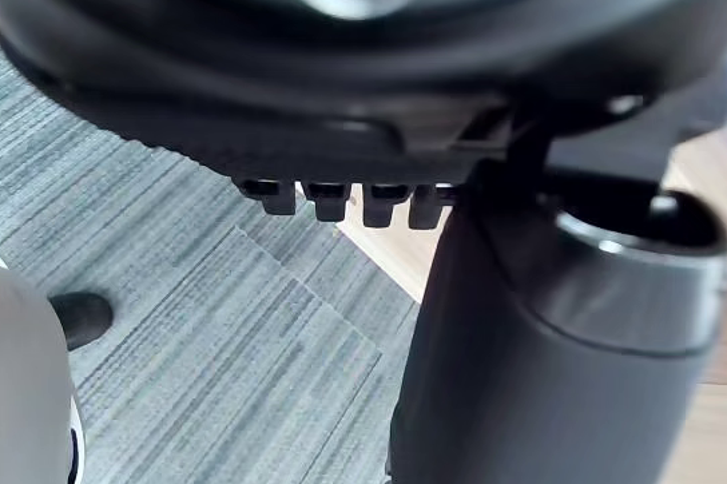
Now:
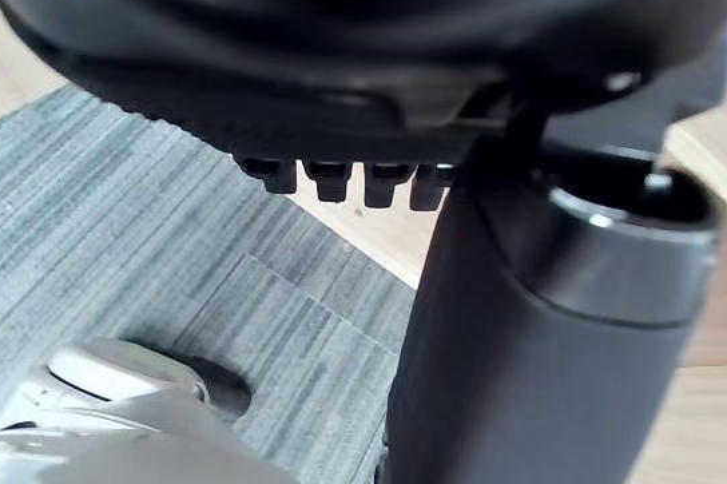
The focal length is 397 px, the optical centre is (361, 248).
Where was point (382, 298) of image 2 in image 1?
[364, 286]
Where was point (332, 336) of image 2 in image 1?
[312, 318]
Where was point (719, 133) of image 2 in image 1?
[712, 179]
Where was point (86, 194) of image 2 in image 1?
[73, 144]
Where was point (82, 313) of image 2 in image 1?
[59, 268]
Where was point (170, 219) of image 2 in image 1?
[160, 182]
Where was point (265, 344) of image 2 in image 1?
[246, 319]
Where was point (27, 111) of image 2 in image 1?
hidden
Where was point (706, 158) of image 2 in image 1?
hidden
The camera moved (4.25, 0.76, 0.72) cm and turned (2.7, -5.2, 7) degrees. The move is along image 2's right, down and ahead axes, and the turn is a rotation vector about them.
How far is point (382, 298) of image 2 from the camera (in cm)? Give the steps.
Same point in image 1: (364, 286)
Lens distortion: small
With the camera's turn undone = (364, 286) rotated by (-2.7, 5.2, -7) degrees = (406, 302)
Disparity in x = 406 - 382 = 24 px
Pixels from centre = 406 - 361 = 45 px
Depth = (focal length * move right - pixels from centre * move ahead) / disparity = (397 * 4.25 - 45 * 0.72) / 24 = (1687.25 - 32.4) / 24 = 1654.85 / 24 = 69.0 cm
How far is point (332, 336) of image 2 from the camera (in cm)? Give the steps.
Same point in image 1: (312, 318)
Lens distortion: small
With the camera's turn undone = (312, 318) rotated by (-2.7, 5.2, -7) degrees = (358, 340)
Disparity in x = 358 - 332 = 26 px
Pixels from centre = 358 - 361 = -3 px
Depth = (focal length * move right - pixels from centre * move ahead) / disparity = (397 * 4.25 - (-3) * 0.72) / 26 = (1687.25 - (-2.16)) / 26 = 1689.41 / 26 = 65.0 cm
